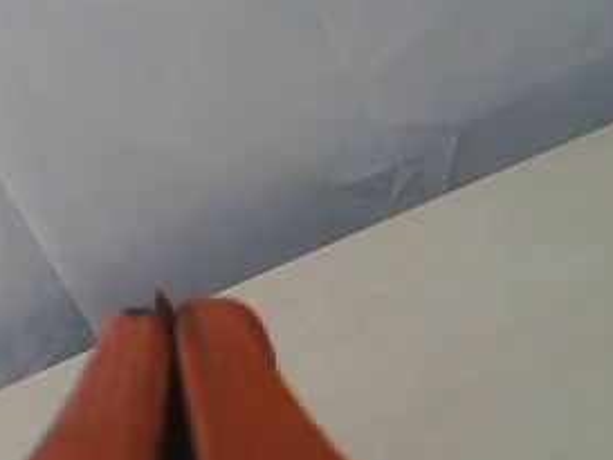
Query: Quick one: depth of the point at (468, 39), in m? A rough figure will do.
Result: 0.73 m
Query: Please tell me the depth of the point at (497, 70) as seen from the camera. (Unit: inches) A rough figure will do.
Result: 29 in
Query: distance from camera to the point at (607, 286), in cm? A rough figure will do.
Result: 57 cm
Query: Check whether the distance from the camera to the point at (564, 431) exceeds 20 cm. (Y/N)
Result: Y
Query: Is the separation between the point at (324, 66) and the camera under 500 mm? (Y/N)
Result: N
